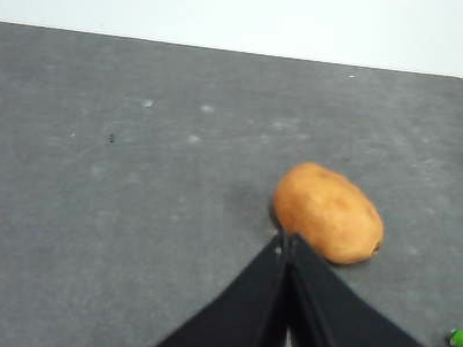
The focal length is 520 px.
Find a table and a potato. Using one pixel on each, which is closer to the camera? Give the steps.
Table: pixel (82, 155), depth ≈ 45.8 cm
Potato: pixel (328, 211), depth ≈ 37.7 cm
Comparison: 37.7 < 45.8
Answer: potato
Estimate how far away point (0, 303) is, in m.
0.310
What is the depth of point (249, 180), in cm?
47.5
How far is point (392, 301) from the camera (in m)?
0.376
